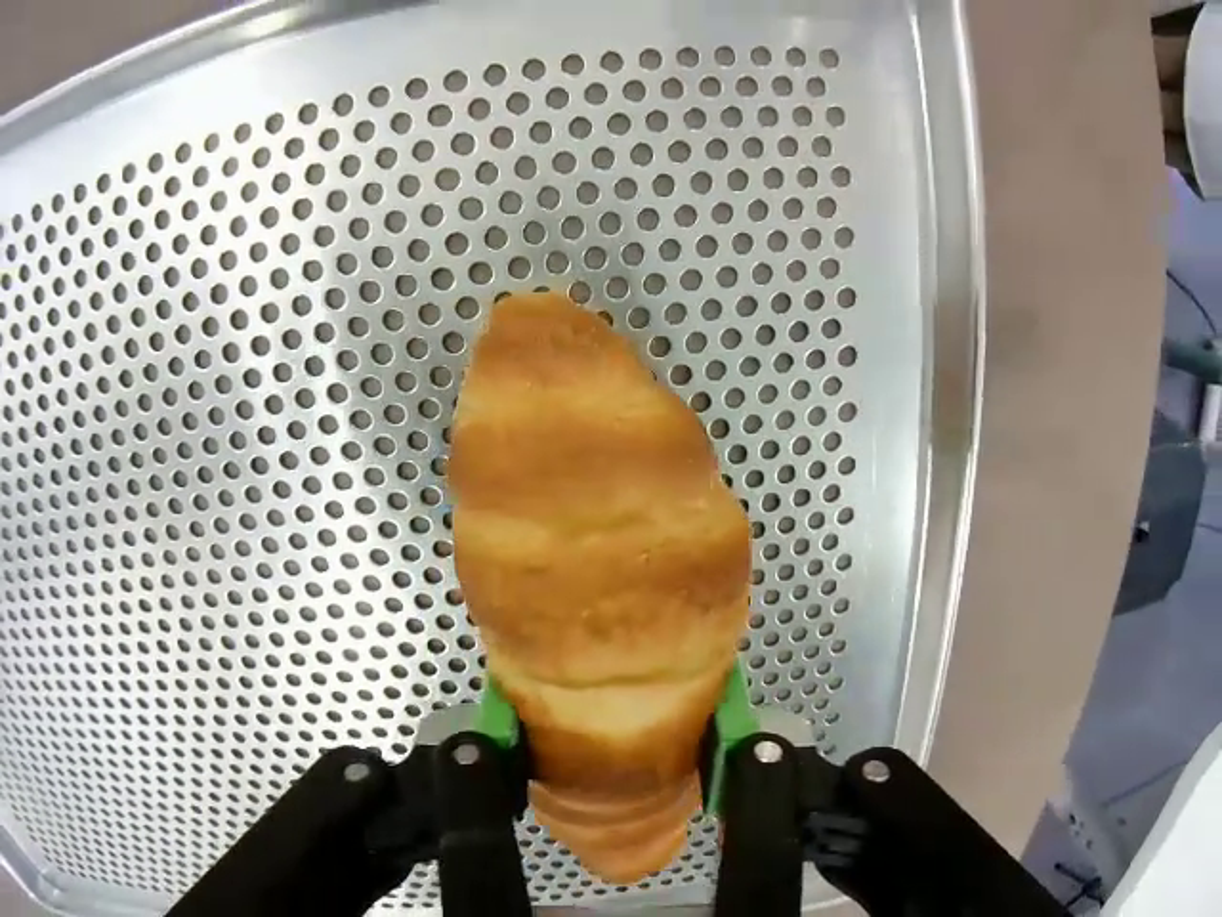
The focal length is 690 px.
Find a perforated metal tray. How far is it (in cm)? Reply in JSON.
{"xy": [270, 218], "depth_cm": 13.2}
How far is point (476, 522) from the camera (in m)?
0.110
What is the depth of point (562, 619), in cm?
10.5
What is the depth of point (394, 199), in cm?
13.3
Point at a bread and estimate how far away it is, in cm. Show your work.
Location: (604, 535)
Edges: (476, 620), (748, 530)
Span in the image = sqrt((748 - 476)**2 + (620 - 530)**2) = 287 px
Actual span ~ 4.8 cm
Depth = focal length * actual span / span in the image = 690 * 4.8 / 287 = 11.5 cm
